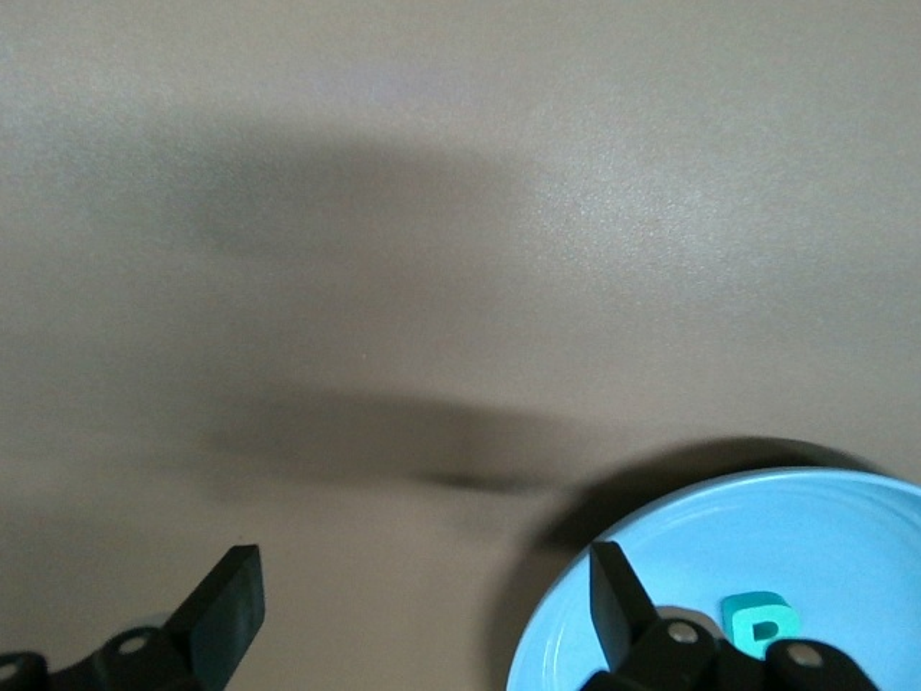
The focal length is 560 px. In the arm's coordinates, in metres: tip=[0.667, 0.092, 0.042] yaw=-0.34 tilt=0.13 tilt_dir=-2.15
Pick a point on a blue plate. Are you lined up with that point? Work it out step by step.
Blue plate: pixel (849, 534)
Where the gripper would land: (437, 479)
Error right in the picture ~ 0.154 m
Error up in the picture ~ -0.021 m
Picture right, in the arm's axes = (cos(yaw), sin(yaw)) = (cos(-0.34), sin(-0.34)) = (0.943, -0.333)
Picture up, in the arm's axes = (-sin(yaw), cos(yaw)) = (0.333, 0.943)
Move = error right * picture right + error up * picture up = 0.154 * (0.943, -0.333) + (-0.021) * (0.333, 0.943) = (0.138, -0.071) m
Goal = tip + move = (0.667, 0.092) + (0.138, -0.071) = (0.805, 0.021) m
Length of the move = sqrt(0.138**2 + (-0.071)**2) = 0.155 m
Lined up (within 0.02 m)? 0.155 >= 0.02, so no
